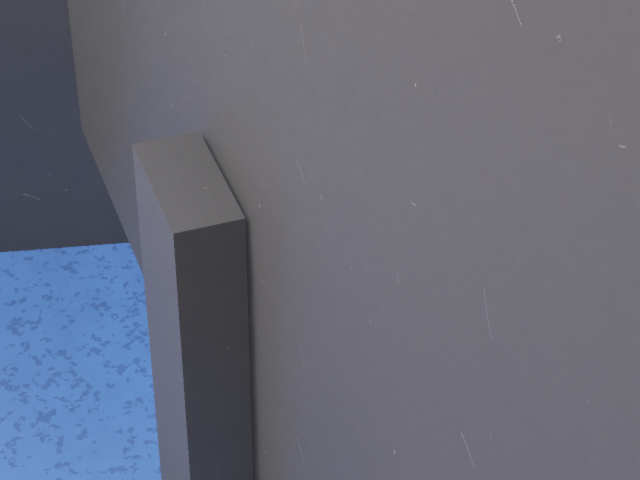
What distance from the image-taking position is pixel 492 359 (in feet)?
1.010

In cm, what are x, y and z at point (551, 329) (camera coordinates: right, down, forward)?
(4.4, 1.7, 27.6)

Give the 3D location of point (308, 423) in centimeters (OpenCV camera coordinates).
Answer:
(-0.4, 5.9, 47.2)

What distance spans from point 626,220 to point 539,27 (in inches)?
1.54

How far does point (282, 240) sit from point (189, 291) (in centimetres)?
5.9

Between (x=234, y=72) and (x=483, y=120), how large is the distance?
194mm

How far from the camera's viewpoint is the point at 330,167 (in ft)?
1.279

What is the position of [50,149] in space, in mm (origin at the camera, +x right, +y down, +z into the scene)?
(-162, -54, 876)

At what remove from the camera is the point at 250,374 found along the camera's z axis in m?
0.541

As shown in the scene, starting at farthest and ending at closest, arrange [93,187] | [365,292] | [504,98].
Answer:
[93,187], [365,292], [504,98]

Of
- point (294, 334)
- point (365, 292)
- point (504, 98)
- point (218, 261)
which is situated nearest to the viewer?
point (504, 98)

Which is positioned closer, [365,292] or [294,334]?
[365,292]

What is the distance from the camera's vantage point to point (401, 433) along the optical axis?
37.9 cm

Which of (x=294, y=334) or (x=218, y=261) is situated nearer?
(x=294, y=334)

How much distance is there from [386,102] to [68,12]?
517mm

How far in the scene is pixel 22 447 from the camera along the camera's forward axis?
788 millimetres

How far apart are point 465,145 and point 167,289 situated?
23.7cm

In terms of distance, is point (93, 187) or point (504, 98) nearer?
point (504, 98)

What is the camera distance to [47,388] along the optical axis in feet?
2.702

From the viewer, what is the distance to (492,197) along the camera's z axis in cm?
29.0

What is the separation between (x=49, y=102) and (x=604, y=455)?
0.638m

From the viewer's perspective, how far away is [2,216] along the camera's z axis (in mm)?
902

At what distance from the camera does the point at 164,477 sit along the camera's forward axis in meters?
0.622
